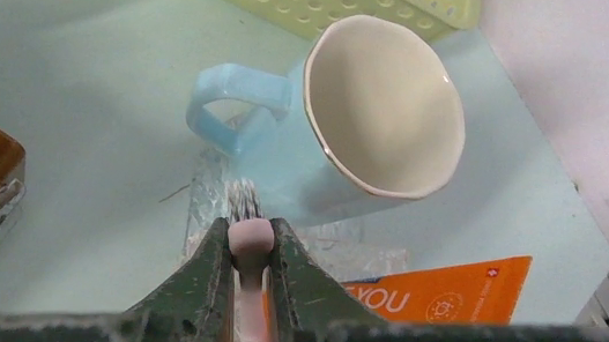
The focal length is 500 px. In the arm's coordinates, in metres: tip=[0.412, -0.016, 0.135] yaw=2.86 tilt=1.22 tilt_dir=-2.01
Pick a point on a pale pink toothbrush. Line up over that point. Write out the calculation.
Pale pink toothbrush: at (250, 239)
Spot straight below the gripper: (154, 271)
Gap right in the picture ≈ -0.011 m (measured parallel to the ground, though from here the point appears right of the landing spot)
Gap up in the picture ≈ -0.007 m (measured parallel to the ground, though from here the point appears above the landing spot)
Picture right, in the arm's axes = (cos(yaw), sin(yaw)) = (cos(2.86), sin(2.86)) = (-0.961, 0.278)
Picture up, in the arm's axes = (-sin(yaw), cos(yaw)) = (-0.278, -0.961)
Move = gap right × picture right + gap up × picture up = -0.011 × (-0.961, 0.278) + (-0.007) × (-0.278, -0.961) = (0.013, 0.004) m
New position = tip + move = (0.412, -0.016) + (0.013, 0.004) = (0.425, -0.012) m
Length of the move = √(0.013² + 0.004²) = 0.014 m
Lined up to begin with (within 0.02 m)? 0.014 < 0.02, so yes
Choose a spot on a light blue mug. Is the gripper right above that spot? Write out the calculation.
Light blue mug: at (377, 112)
Spot straight below the gripper: (154, 271)
Gap right in the picture ≈ 0.090 m
Gap up in the picture ≈ 0.075 m
Picture right, in the arm's axes = (cos(yaw), sin(yaw)) = (cos(2.86), sin(2.86)) = (-0.961, 0.278)
Picture up, in the arm's axes = (-sin(yaw), cos(yaw)) = (-0.278, -0.961)
Move = gap right × picture right + gap up × picture up = 0.090 × (-0.961, 0.278) + 0.075 × (-0.278, -0.961) = (-0.107, -0.047) m
New position = tip + move = (0.412, -0.016) + (-0.107, -0.047) = (0.305, -0.063) m
Length of the move = √((-0.107)² + (-0.047)²) = 0.117 m
Lined up (within 0.02 m)? 0.117 ≥ 0.02, so no
